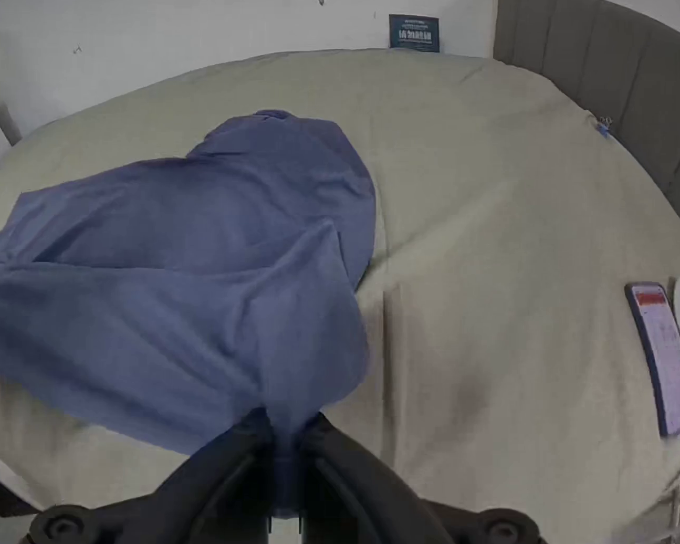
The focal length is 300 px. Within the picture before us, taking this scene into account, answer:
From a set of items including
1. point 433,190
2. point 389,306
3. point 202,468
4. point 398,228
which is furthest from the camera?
point 433,190

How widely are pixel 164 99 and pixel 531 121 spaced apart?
0.801m

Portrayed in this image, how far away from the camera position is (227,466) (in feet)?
0.208

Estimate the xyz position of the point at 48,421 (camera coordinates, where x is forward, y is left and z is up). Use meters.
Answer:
(0.148, 0.248, -0.132)

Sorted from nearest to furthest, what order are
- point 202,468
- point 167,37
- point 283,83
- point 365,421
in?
point 202,468
point 365,421
point 283,83
point 167,37

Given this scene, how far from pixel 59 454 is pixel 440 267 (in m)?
0.356

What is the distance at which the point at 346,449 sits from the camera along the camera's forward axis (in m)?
0.076

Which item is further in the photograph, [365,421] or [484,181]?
[484,181]

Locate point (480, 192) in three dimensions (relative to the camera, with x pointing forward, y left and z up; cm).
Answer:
(29.0, -14.9, 8.2)

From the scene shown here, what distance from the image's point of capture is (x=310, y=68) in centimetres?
62.3

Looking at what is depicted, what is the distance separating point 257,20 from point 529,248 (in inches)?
41.16

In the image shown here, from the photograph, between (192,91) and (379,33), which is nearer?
(192,91)

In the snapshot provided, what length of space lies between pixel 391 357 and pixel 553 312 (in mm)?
149

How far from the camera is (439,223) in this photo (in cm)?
26.5

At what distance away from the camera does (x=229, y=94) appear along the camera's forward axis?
1.733 ft

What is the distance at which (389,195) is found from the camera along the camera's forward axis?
0.949ft

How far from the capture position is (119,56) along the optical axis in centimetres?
72.5

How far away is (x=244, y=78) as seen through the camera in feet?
2.004

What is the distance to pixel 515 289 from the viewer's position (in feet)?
0.734

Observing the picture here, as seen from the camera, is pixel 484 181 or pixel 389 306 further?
pixel 484 181

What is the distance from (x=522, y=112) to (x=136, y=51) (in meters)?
1.223

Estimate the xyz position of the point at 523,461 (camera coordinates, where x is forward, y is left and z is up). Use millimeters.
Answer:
(147, -125, -119)

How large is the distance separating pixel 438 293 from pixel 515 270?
0.265 ft
